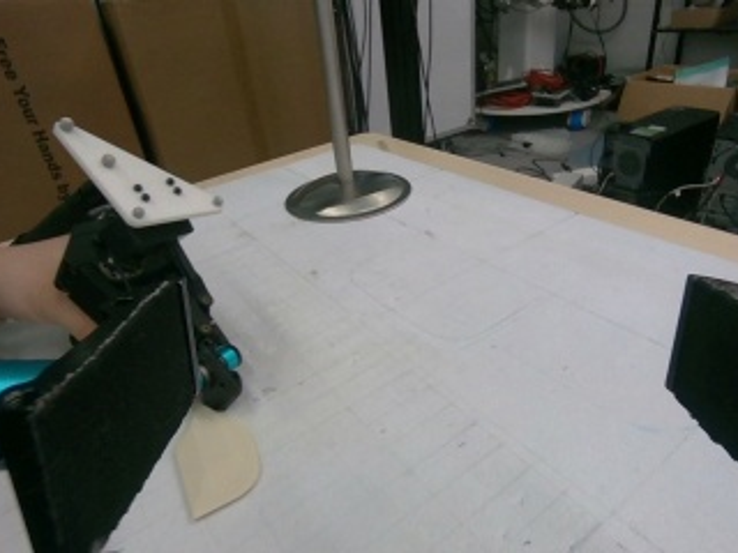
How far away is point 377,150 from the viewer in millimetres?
746

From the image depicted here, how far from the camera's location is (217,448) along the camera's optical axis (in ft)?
0.929

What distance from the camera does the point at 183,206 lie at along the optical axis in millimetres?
281

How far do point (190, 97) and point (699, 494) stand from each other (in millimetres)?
1997

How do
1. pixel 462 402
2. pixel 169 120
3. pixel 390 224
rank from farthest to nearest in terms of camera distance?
pixel 169 120 → pixel 390 224 → pixel 462 402

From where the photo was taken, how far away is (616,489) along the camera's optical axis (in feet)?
0.758

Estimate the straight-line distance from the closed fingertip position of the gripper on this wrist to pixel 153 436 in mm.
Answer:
59

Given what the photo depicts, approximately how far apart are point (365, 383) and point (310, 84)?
1.992m

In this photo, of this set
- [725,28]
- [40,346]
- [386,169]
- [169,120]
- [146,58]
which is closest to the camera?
[40,346]

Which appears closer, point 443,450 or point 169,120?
point 443,450

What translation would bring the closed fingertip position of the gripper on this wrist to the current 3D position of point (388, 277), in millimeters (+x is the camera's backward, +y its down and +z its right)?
(-309, -5, 6)

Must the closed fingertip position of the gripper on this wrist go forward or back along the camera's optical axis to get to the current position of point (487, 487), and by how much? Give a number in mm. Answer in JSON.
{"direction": "forward", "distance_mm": 128}

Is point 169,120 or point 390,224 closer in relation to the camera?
point 390,224

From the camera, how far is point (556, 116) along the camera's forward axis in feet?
10.515

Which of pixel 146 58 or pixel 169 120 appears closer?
pixel 146 58

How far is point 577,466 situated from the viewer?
0.801 feet

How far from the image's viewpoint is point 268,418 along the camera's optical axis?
29.8cm

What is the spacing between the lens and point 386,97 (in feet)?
5.632

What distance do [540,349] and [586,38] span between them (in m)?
3.880

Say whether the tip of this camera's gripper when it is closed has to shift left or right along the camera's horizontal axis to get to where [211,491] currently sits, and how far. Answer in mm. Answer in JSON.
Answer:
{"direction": "left", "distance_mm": 92}

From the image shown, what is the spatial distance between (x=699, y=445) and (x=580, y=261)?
0.623 ft

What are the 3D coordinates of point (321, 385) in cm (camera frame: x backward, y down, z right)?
(-31.7, 6.9, -3.0)

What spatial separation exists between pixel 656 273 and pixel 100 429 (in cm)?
40.7

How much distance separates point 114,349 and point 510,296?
341 millimetres

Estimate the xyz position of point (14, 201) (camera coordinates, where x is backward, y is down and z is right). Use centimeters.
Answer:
(-175.8, -26.2, -123.4)

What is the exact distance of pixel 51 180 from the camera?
5.899ft

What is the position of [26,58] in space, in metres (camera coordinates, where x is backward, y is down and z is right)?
(-1.638, -0.710, -1.113)
